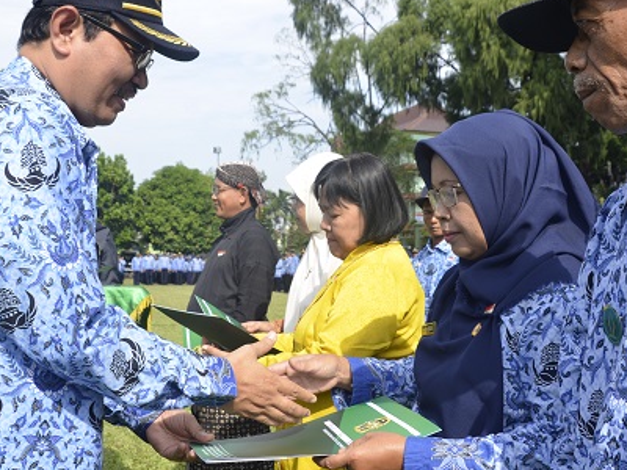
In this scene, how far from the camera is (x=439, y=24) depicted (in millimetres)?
25482

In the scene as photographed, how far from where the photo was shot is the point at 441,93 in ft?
85.6

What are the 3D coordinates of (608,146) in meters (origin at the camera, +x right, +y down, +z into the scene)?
(8.96, -2.69, 24.75)

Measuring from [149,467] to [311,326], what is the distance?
14.0 feet

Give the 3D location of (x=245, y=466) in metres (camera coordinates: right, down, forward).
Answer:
(-0.46, 1.56, 5.59)

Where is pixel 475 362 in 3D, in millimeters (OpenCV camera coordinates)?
(470, 370, 2378)

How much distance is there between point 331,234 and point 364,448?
71.0 inches

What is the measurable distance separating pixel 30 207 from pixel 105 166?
79.0 metres

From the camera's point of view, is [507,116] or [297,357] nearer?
[507,116]

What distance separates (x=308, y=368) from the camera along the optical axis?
3178 mm

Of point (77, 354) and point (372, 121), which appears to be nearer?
point (77, 354)

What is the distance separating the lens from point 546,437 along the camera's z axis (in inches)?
81.2

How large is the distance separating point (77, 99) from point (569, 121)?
73.4 ft

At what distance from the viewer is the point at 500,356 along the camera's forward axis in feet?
7.58

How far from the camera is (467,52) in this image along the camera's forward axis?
24.3 meters

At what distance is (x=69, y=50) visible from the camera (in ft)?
7.46

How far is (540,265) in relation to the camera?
2.34m

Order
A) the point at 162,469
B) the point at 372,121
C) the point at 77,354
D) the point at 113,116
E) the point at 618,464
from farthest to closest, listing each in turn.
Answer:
the point at 372,121, the point at 162,469, the point at 113,116, the point at 77,354, the point at 618,464

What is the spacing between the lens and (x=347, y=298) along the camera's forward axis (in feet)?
11.5

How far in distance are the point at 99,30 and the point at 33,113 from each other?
0.39 m

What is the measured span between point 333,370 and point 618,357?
1.72 meters

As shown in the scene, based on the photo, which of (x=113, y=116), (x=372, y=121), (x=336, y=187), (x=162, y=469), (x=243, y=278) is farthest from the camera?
(x=372, y=121)

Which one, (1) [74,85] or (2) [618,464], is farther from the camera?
(1) [74,85]
